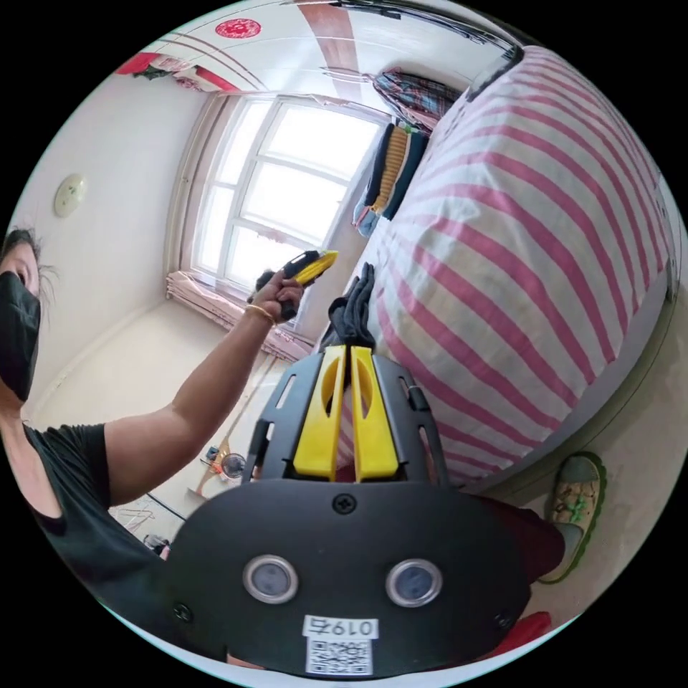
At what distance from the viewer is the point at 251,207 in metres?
2.97

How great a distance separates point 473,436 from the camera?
0.27m

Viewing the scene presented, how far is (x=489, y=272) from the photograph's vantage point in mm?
173

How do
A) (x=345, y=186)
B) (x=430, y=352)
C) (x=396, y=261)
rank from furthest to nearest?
1. (x=345, y=186)
2. (x=396, y=261)
3. (x=430, y=352)

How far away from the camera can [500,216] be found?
14.7 centimetres

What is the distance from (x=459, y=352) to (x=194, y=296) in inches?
186.79

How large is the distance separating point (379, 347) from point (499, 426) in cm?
23.4

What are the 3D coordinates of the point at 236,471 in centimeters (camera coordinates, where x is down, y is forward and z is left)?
(119.2, 158.5, 105.7)

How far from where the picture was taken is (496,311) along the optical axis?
18.0 cm

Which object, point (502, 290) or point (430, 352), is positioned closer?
point (502, 290)

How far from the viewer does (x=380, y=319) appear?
32.8 cm

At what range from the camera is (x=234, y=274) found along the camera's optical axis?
3773mm

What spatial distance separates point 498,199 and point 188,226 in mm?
5028

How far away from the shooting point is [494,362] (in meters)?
0.21

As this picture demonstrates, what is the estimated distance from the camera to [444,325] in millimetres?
227

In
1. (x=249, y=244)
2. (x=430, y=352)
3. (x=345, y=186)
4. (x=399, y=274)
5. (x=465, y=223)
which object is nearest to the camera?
(x=465, y=223)

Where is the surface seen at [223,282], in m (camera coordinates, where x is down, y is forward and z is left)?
(-1.406, 3.650, 2.540)

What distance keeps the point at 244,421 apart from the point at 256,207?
12.161ft

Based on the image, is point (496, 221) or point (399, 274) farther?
point (399, 274)

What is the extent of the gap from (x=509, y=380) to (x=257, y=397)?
3423 millimetres

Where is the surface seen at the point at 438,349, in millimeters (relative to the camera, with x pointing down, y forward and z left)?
(0, 241, -120)

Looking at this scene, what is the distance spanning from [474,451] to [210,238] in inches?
194.82
